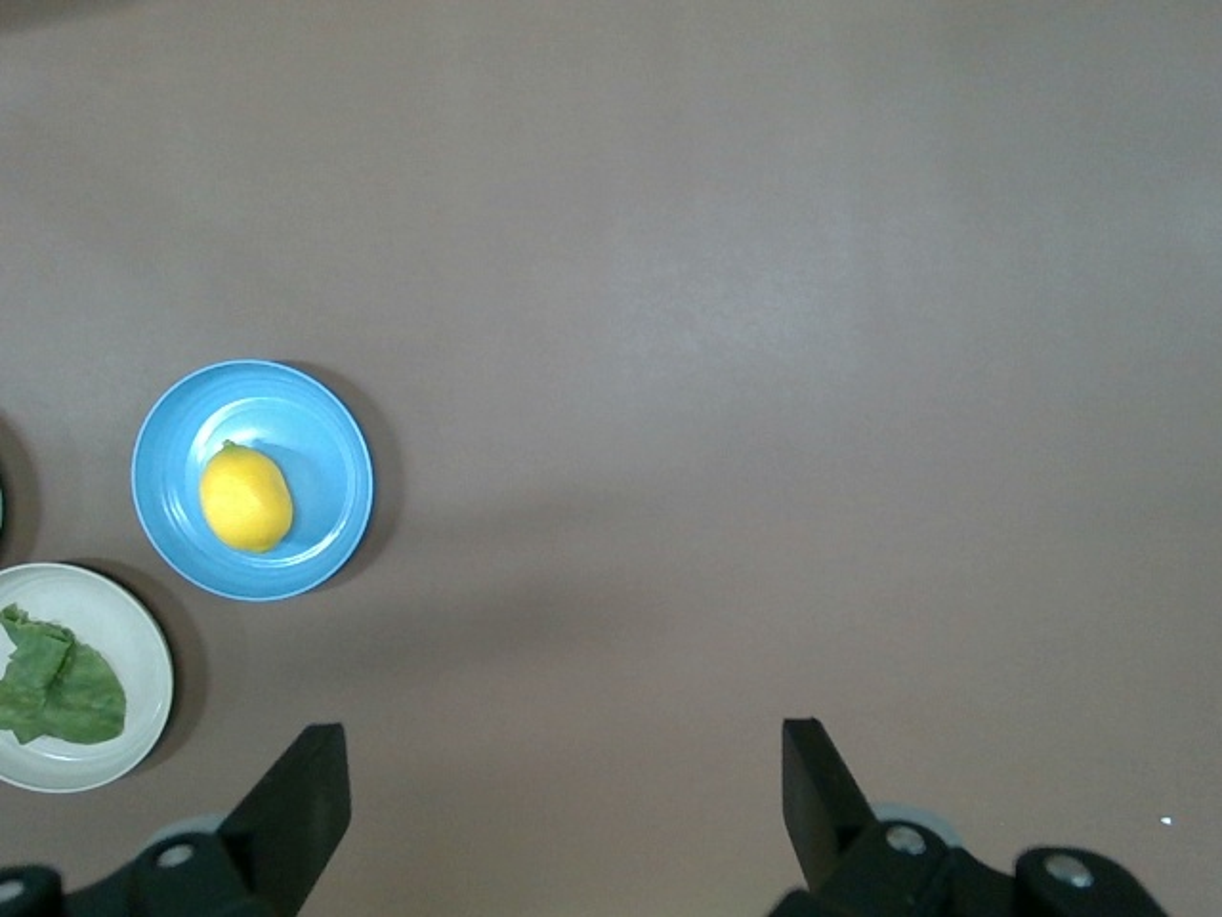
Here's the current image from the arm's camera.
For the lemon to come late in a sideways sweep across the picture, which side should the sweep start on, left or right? right
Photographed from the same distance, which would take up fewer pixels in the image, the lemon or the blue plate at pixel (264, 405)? the lemon
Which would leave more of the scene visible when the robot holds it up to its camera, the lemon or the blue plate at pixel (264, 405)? the lemon
